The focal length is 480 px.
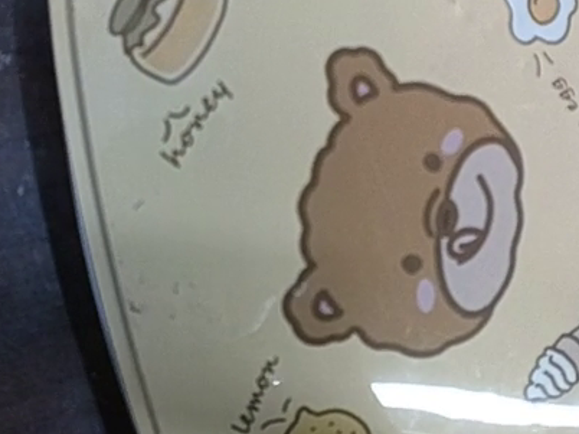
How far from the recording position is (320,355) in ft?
0.262

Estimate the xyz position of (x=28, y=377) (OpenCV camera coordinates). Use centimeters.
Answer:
(-4.9, 3.0, 7.9)

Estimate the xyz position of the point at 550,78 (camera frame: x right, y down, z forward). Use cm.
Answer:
(5.3, -2.9, 8.7)

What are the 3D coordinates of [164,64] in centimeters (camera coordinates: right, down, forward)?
(-2.0, -2.4, 7.3)

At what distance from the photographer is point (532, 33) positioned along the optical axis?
0.282 feet

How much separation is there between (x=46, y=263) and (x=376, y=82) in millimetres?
68

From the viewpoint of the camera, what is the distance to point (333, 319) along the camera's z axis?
8.0 cm

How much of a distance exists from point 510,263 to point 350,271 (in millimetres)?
34

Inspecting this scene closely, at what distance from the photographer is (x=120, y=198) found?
73mm

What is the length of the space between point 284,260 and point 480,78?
0.050 m

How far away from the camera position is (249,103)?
0.076 m

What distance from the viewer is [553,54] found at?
0.285 ft

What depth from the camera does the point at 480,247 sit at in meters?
0.086

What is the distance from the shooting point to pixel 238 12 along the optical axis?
0.244ft

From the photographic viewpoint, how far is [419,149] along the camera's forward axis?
0.269ft

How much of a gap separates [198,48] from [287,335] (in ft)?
0.160

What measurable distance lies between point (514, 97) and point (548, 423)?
0.236ft

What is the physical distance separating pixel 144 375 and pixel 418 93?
0.067m
